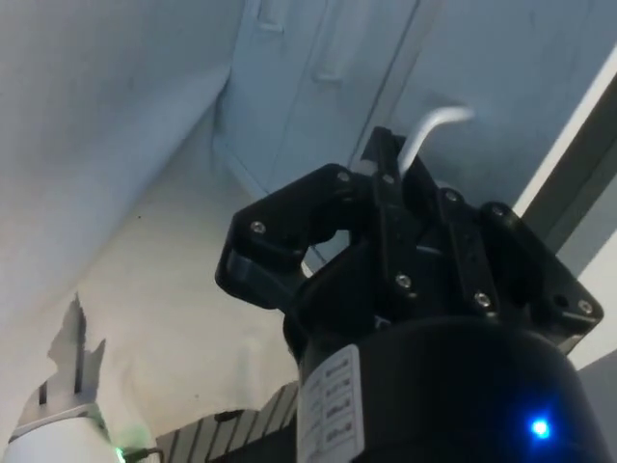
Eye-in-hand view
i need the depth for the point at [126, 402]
0.716 m
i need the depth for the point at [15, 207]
0.490 m
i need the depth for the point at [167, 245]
0.622 m
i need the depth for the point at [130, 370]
0.729 m
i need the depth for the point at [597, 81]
0.259 m
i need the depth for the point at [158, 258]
0.628 m
